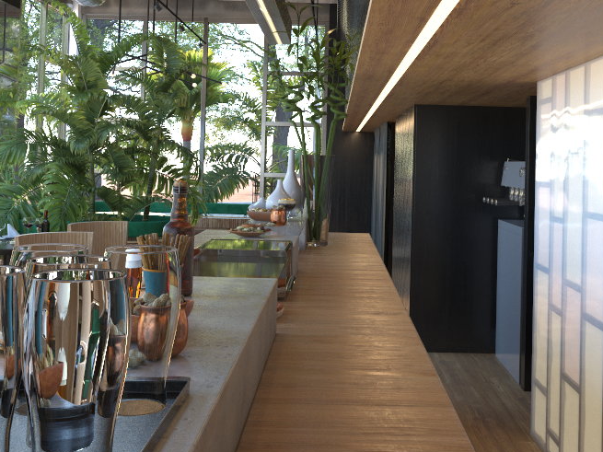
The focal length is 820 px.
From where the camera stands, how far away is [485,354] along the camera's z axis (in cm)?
671

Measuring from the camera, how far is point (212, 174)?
43.0 ft

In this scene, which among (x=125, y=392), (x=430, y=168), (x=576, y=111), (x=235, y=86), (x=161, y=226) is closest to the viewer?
(x=125, y=392)

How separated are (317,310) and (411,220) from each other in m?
4.15

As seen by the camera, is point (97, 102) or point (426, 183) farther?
point (97, 102)

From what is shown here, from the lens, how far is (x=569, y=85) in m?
3.96

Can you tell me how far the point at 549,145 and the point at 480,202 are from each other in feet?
7.64

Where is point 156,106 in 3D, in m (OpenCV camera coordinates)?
(-1.68, -1.39, 9.49)

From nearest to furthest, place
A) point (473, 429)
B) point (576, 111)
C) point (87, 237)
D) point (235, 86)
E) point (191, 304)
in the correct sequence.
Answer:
point (191, 304) → point (576, 111) → point (87, 237) → point (473, 429) → point (235, 86)

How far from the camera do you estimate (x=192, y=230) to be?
1.99 metres

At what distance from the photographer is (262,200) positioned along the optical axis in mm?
4734

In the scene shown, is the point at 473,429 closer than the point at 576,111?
No

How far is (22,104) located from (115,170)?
1.94 m

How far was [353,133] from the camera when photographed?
12.7 metres

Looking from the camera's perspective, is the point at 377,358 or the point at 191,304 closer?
the point at 191,304

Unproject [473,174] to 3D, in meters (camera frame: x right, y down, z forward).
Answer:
(1.42, -0.42, 6.65)

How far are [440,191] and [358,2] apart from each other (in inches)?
76.8

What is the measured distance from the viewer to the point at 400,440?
146cm

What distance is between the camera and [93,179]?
951 centimetres

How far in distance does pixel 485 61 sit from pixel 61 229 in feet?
19.3

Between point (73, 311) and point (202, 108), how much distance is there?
1240 cm

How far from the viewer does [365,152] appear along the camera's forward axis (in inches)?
502

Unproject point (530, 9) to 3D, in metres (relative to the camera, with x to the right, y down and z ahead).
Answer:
(0.72, -0.68, 2.48)
